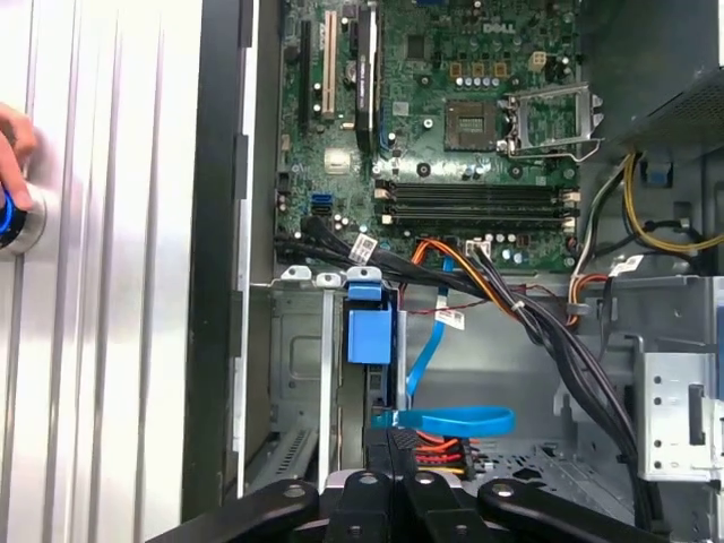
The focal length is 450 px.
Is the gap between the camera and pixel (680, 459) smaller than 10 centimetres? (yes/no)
no
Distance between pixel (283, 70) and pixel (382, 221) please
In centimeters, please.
15.4 centimetres
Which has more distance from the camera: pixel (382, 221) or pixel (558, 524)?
pixel (382, 221)
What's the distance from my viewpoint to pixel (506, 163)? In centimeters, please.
36.5 centimetres
